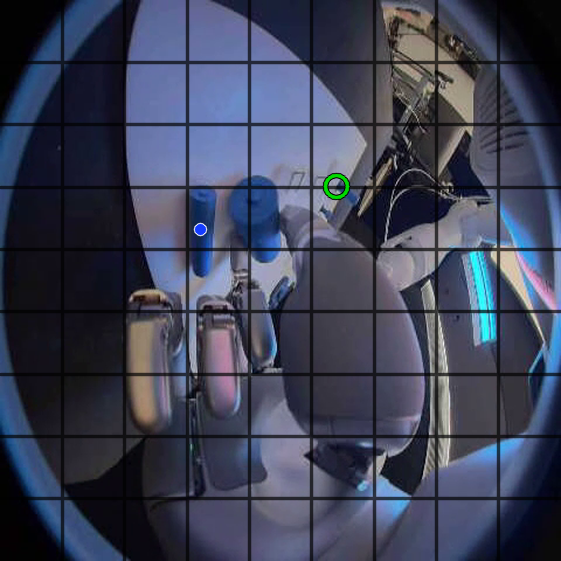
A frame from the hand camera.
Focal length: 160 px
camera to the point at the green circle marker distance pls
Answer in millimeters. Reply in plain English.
Looking through the camera, the point at the green circle marker is about 260 millimetres away.
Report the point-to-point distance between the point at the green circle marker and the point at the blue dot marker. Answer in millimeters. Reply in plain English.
Measured point to point, the point at the green circle marker and the point at the blue dot marker are 262 millimetres apart.
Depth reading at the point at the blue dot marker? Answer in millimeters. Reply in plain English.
The point at the blue dot marker sits 82 millimetres from the camera.
